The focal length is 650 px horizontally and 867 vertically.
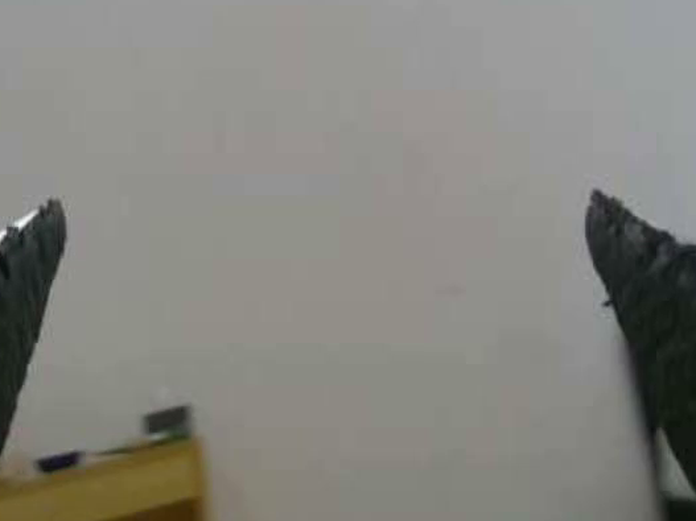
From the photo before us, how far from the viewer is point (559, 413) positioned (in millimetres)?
2264

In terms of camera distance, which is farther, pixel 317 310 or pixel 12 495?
pixel 317 310

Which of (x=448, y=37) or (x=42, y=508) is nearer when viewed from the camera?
(x=42, y=508)

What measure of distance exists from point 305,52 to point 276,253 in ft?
1.768

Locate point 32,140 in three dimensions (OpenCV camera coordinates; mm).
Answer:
(-963, -275, 1869)

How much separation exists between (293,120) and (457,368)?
2.674 ft

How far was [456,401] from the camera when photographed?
2.163 metres

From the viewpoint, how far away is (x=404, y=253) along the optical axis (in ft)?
7.144

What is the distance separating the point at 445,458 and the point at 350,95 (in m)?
0.948

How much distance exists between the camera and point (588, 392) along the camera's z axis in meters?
2.304

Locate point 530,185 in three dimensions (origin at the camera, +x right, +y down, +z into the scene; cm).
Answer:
(63.3, -20.1, 234.8)

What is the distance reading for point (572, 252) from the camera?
7.673ft

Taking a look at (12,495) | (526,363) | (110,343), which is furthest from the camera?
(526,363)

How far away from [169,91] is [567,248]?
1423 mm

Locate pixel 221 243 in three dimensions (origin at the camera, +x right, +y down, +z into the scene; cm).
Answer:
(-40.1, -4.1, 200.4)

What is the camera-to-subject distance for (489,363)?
87.13 inches

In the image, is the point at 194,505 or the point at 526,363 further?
the point at 526,363

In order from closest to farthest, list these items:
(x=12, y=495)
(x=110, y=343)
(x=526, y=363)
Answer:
(x=12, y=495) → (x=110, y=343) → (x=526, y=363)

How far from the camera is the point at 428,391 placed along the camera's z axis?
2139 mm

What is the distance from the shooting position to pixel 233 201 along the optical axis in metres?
2.032

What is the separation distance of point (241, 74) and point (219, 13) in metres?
0.176

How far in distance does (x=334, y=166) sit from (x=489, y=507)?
96.1cm

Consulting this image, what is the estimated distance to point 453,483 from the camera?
2.124 metres
